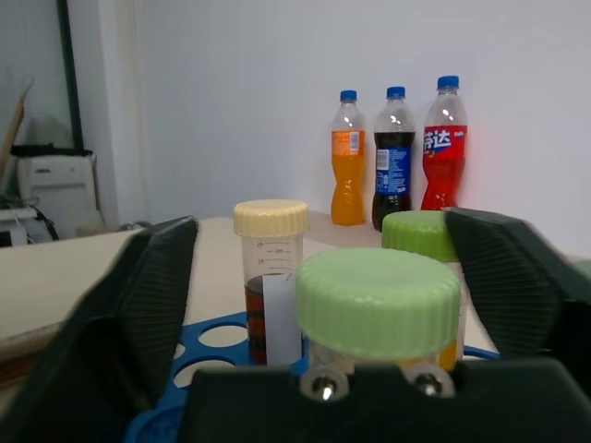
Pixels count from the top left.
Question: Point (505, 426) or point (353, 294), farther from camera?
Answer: point (353, 294)

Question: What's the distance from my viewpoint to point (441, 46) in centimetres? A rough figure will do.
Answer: 56

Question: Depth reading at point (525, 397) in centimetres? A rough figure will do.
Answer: 4

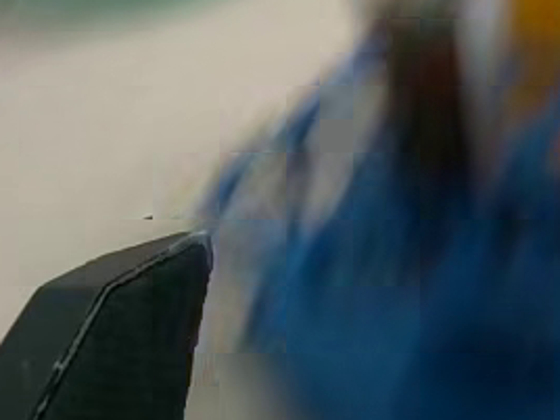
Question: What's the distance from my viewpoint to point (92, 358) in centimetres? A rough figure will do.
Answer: 7

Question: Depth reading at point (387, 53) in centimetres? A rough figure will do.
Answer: 19

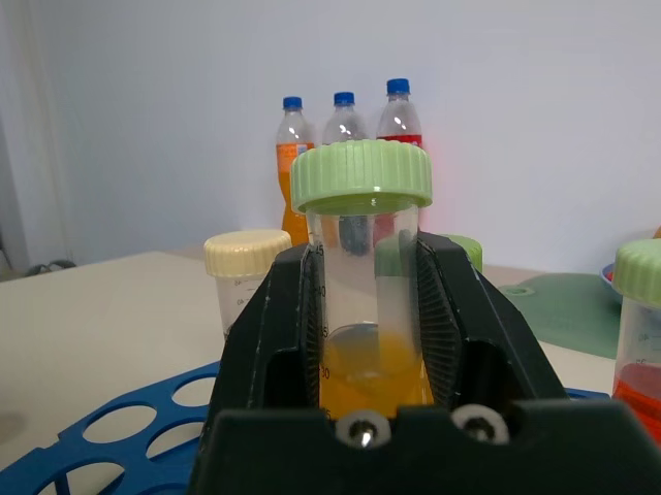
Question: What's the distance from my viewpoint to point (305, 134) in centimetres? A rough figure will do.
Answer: 64

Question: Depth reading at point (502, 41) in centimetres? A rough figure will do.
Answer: 48

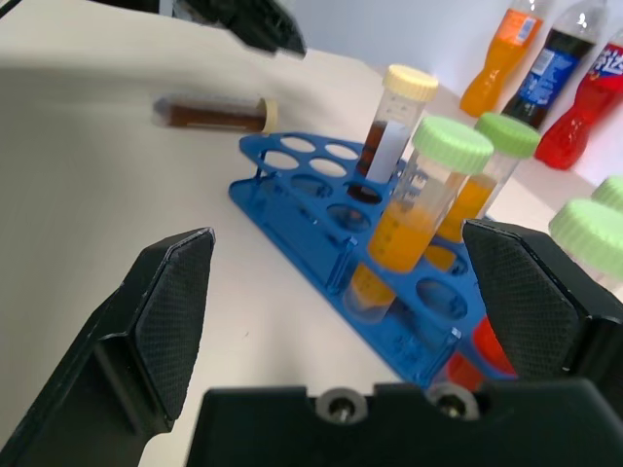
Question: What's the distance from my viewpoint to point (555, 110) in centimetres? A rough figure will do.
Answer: 61

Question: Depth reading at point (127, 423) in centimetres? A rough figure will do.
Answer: 6

